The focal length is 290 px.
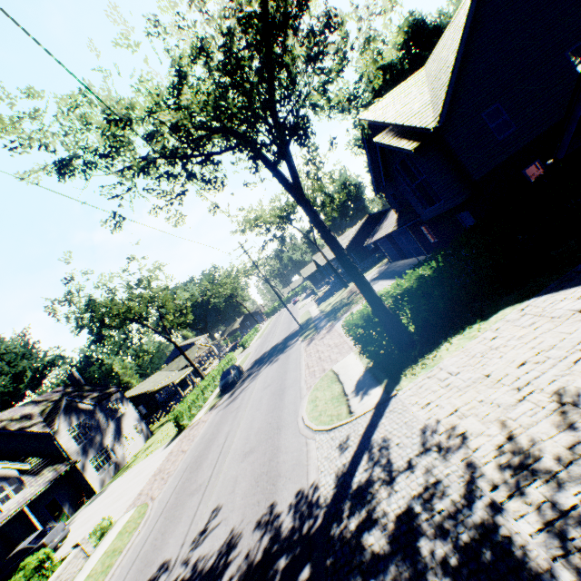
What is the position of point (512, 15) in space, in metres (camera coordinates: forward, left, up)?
(14.52, -11.10, 13.73)

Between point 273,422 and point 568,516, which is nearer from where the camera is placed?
point 568,516

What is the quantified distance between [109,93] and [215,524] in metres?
17.0

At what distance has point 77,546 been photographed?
13516 mm

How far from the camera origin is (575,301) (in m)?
7.63

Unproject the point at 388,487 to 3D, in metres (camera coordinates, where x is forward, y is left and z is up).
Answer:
(6.17, -2.07, -4.18)

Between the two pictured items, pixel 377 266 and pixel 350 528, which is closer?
pixel 350 528

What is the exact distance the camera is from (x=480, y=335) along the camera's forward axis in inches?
357

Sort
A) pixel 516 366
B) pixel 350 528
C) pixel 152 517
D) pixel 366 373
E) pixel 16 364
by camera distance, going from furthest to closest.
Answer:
pixel 16 364 > pixel 152 517 > pixel 366 373 > pixel 516 366 > pixel 350 528

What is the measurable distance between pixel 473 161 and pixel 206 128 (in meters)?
13.3

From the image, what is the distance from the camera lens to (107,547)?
42.9ft

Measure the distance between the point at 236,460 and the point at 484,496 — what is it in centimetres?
1039

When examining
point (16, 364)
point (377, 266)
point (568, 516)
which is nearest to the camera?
point (568, 516)

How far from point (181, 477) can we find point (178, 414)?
11.6 metres

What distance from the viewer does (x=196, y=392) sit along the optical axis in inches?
1202

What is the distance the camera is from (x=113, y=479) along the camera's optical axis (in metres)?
27.0

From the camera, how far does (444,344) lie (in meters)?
10.0

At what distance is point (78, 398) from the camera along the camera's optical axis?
29531mm

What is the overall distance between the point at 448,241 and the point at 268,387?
16352mm

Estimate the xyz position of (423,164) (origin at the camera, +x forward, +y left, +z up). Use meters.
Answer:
(15.70, -7.19, 6.79)

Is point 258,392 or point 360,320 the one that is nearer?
point 360,320

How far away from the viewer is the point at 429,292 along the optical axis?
11.7 meters

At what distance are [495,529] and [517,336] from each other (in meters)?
5.28
